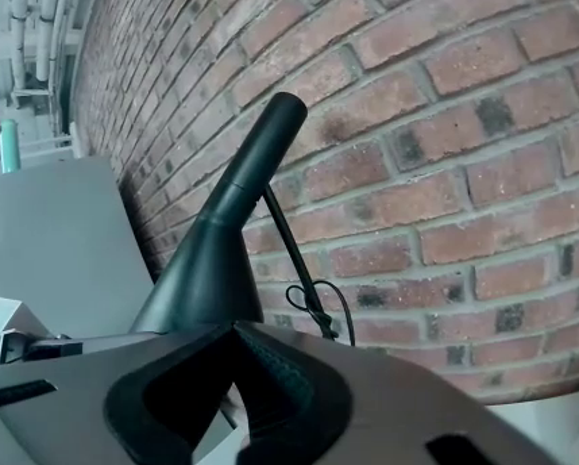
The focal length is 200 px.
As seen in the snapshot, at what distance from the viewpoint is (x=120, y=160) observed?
55.8 cm

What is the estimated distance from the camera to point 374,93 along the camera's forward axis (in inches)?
7.93

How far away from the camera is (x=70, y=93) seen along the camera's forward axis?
2.724 feet

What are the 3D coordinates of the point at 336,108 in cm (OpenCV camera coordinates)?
(6.2, -14.6, 22.6)

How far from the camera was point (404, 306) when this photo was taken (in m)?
0.27

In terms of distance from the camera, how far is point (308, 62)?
215mm

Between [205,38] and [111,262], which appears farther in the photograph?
[111,262]

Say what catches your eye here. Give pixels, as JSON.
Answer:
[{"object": "lamp cable", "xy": [309, 303]}]

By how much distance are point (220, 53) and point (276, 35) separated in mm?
110

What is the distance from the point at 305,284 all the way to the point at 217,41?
0.40 meters

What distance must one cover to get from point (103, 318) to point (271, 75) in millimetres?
683

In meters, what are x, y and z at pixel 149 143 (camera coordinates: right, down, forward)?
(-0.371, -0.242, 0.435)

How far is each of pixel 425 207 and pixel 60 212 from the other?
0.76m

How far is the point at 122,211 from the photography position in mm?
483

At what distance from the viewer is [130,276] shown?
476mm

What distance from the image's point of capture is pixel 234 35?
0.769ft

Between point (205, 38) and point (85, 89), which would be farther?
point (85, 89)

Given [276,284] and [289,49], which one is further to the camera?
[276,284]
